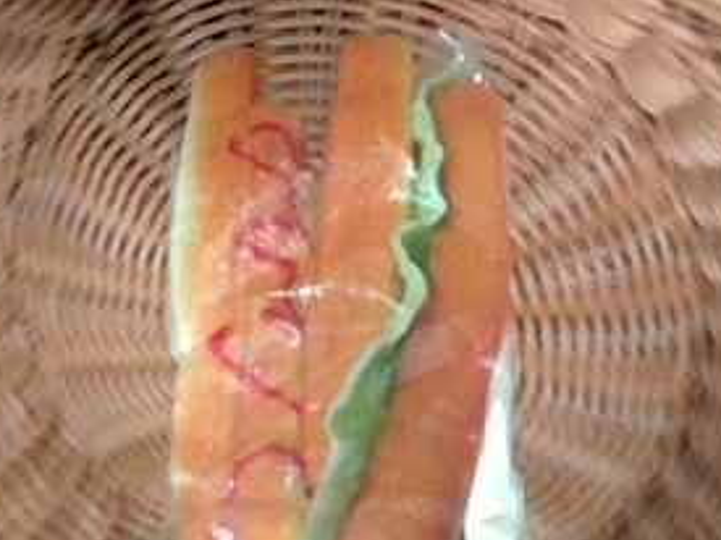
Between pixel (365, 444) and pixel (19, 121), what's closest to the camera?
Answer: pixel (365, 444)
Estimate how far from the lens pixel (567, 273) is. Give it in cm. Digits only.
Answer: 29
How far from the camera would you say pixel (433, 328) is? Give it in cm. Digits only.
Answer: 13
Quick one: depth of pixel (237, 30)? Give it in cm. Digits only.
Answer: 29
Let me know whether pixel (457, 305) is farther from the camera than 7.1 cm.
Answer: yes
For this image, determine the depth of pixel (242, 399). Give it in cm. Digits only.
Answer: 12
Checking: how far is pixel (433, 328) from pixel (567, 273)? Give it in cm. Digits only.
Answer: 17
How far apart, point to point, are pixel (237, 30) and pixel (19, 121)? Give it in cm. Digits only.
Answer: 8
